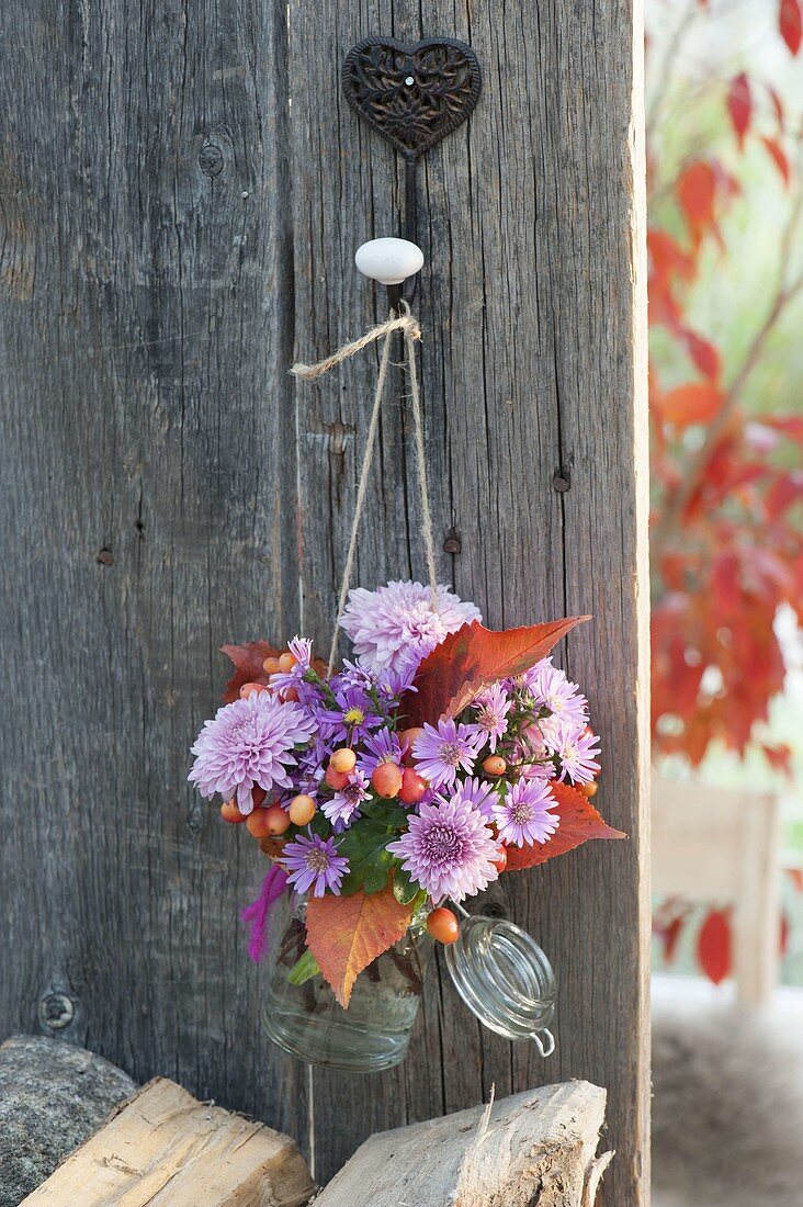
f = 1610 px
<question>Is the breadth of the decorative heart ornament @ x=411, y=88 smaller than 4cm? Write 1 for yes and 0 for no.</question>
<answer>0</answer>
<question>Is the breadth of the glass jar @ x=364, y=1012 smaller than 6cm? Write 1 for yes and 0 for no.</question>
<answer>0</answer>
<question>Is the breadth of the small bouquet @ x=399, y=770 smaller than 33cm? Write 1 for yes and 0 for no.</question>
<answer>1</answer>
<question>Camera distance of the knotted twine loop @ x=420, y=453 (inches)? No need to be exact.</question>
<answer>35</answer>
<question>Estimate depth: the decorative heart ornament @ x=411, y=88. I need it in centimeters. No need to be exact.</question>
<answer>90</answer>
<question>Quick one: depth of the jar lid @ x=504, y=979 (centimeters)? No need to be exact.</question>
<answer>89</answer>
